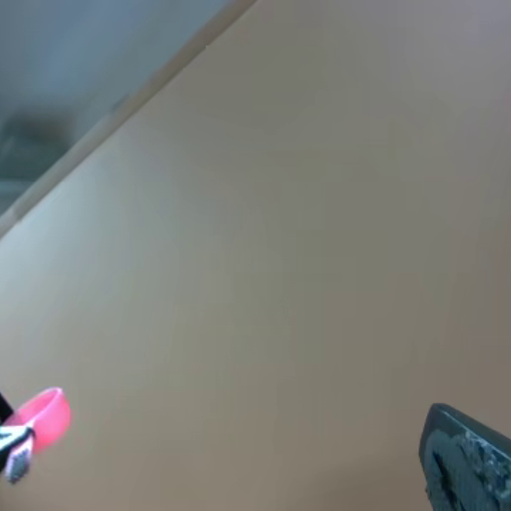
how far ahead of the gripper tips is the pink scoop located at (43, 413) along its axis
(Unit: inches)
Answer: About 11.0 in
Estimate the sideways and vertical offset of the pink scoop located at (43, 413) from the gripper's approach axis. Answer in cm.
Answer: Left: 16.1 cm, down: 26.5 cm
